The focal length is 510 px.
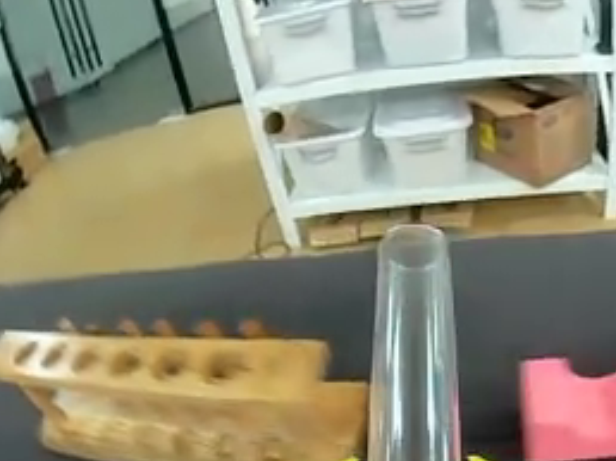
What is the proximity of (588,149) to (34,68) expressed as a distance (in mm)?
4017

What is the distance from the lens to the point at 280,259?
43.3cm

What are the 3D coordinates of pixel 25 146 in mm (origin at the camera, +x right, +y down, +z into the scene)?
(-2288, -693, 3537)

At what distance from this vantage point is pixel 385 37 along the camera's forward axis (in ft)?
4.436

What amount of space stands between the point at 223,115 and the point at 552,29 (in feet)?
8.188

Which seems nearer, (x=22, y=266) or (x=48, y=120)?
(x=22, y=266)

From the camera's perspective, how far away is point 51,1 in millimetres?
3270

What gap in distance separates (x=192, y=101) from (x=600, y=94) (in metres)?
2.855

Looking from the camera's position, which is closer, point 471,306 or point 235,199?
point 471,306

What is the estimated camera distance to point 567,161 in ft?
4.805

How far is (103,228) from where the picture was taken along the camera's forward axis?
2476 millimetres

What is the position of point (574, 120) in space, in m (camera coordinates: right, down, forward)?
(0.810, -0.365, 1.400)

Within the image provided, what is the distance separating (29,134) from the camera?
3.629 meters

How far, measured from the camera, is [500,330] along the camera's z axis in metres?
0.303

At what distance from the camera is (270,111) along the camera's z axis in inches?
60.98

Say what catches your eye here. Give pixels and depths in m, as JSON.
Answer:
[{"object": "test tube", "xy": [411, 347], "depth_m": 0.122}, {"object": "wooden rack", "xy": [165, 392], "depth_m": 0.219}]

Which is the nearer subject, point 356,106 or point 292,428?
point 292,428

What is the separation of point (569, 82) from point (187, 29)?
2.670 metres
